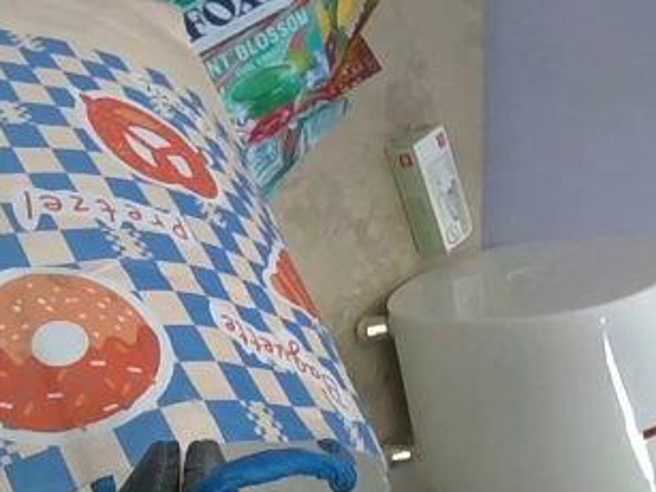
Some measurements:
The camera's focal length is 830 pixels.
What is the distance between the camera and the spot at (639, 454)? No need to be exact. 0.63 metres
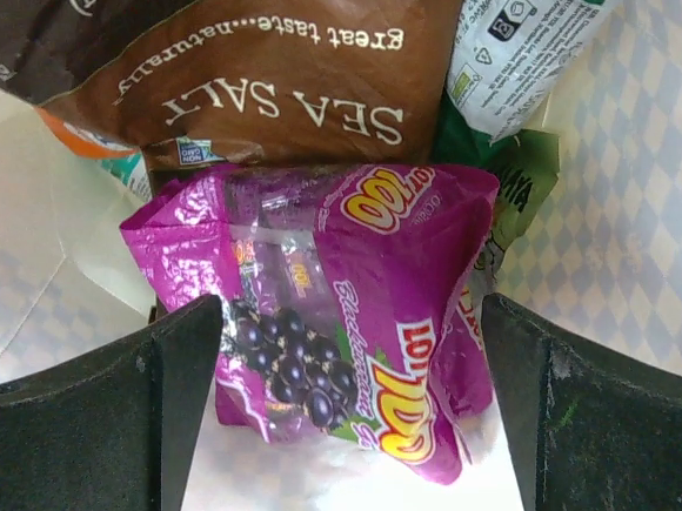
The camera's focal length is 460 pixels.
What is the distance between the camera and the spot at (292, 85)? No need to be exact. 0.18 metres
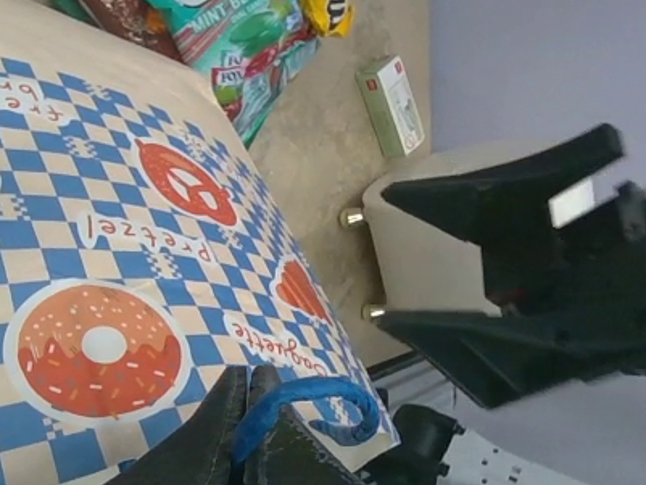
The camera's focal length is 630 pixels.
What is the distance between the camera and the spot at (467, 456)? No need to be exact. 0.62 metres
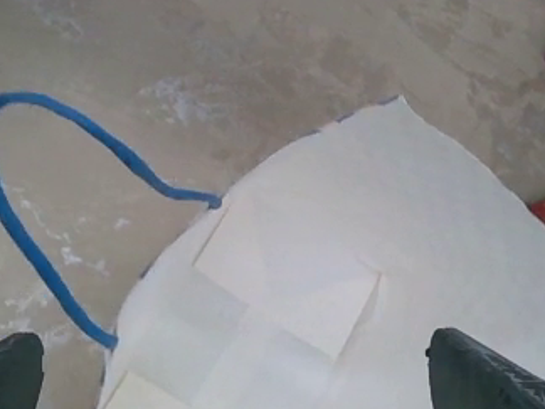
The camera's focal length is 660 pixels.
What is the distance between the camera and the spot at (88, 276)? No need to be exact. 0.52 metres
